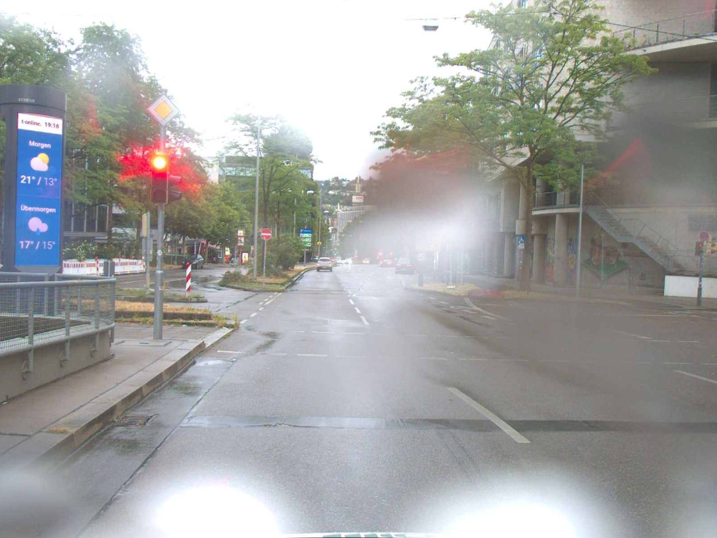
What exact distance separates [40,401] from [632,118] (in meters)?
41.4

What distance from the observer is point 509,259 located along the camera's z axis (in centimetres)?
6726

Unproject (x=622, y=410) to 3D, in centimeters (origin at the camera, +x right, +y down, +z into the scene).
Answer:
(293, 149, 812)

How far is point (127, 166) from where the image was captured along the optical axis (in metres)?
61.5

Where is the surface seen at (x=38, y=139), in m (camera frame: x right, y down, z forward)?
(-7.27, -2.81, 16.26)

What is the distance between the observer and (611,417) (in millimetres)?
7686

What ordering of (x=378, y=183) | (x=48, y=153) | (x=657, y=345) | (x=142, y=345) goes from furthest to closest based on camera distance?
1. (x=378, y=183)
2. (x=48, y=153)
3. (x=657, y=345)
4. (x=142, y=345)

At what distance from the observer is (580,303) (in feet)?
105

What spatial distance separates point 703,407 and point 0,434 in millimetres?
7343

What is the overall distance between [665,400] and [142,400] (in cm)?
615

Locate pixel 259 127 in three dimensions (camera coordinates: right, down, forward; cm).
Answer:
(-606, -822, 4414)

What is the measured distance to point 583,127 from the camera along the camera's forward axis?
3753cm

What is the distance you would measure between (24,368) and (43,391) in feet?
1.41

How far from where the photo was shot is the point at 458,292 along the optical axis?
37.6m

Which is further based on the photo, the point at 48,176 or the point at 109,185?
the point at 109,185

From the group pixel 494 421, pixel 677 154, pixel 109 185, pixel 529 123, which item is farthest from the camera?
pixel 109 185

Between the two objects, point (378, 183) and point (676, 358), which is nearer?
point (676, 358)

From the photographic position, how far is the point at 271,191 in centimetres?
5763

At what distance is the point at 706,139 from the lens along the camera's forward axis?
42.2 metres

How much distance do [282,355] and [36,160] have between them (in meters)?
8.16

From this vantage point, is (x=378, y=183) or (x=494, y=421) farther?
(x=378, y=183)

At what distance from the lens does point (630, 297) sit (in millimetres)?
34947

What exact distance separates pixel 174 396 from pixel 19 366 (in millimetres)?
1905
